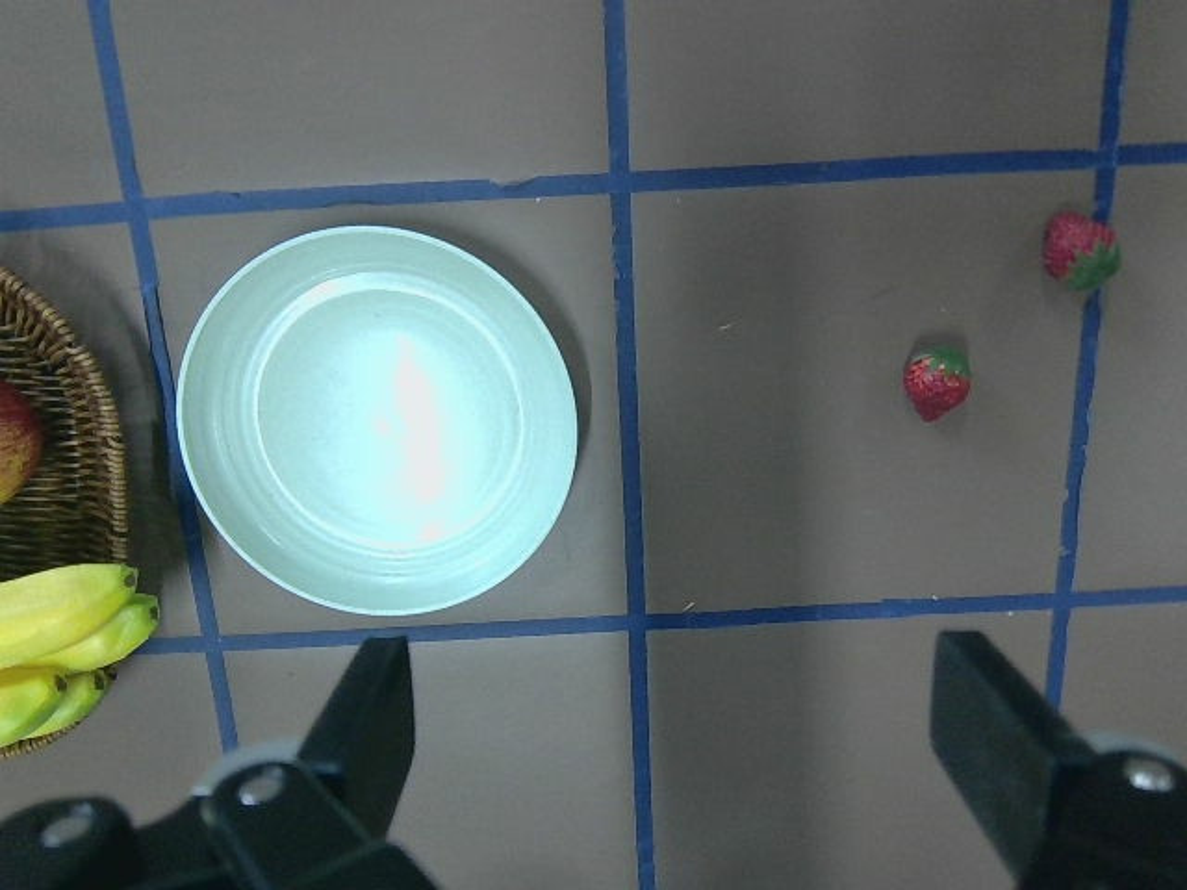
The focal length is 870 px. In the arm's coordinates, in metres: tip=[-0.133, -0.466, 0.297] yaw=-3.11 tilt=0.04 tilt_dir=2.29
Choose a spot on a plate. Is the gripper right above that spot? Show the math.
Plate: at (377, 412)
Where the gripper would land: (627, 380)
Offset right in the image ≈ -0.128 m
Offset up in the image ≈ -0.013 m
Image right, in the arm's axes = (cos(yaw), sin(yaw)) = (cos(-3.11), sin(-3.11)) = (-1.000, -0.032)
Image up, in the arm's axes = (-sin(yaw), cos(yaw)) = (0.032, -1.000)
Move = offset right × image right + offset up × image up = -0.128 × (-1.000, -0.032) + (-0.013) × (0.032, -1.000) = (0.128, 0.017) m
Target = tip + move = (-0.133, -0.466) + (0.128, 0.017) = (-0.005, -0.449) m
Distance to move = √(0.128² + 0.017²) = 0.129 m
Lined up (within 0.02 m)? 0.129 ≥ 0.02, so no
